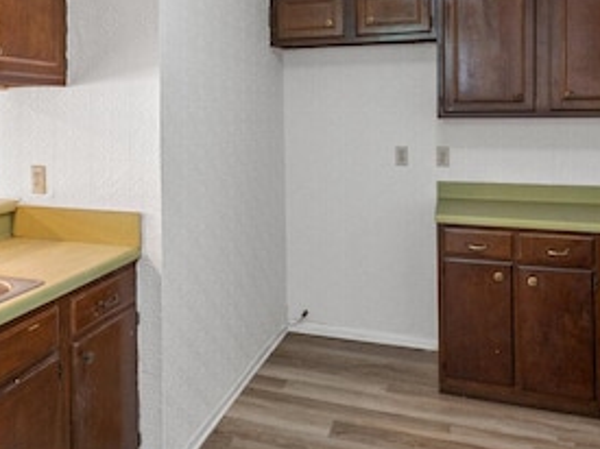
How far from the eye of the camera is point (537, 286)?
299 cm

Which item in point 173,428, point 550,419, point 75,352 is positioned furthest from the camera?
point 550,419

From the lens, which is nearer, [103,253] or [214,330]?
[103,253]

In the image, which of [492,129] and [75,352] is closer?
[75,352]

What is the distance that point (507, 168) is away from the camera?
11.4 ft

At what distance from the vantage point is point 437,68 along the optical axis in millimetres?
3234

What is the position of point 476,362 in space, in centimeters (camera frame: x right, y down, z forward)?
(83, 64, 315)

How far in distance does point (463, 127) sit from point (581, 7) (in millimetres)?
844

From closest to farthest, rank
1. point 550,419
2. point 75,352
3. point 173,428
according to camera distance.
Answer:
point 75,352 < point 173,428 < point 550,419

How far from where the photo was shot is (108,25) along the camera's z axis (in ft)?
7.09

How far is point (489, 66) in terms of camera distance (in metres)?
3.13

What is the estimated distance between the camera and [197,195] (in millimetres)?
2512

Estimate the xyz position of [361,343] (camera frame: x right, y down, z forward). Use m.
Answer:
(0.34, 0.70, 3.85)

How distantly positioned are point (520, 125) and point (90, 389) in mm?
2616

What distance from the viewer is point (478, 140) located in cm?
349

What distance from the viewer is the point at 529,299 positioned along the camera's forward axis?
9.90 feet

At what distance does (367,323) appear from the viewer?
3887 millimetres

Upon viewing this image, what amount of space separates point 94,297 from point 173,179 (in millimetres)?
545

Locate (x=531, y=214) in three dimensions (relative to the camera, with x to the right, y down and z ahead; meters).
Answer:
(1.11, -0.08, 3.10)

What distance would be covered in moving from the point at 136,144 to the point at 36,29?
0.57 metres

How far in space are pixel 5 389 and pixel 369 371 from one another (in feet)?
7.23

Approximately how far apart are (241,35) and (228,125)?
53cm

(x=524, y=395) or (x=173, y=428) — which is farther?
(x=524, y=395)
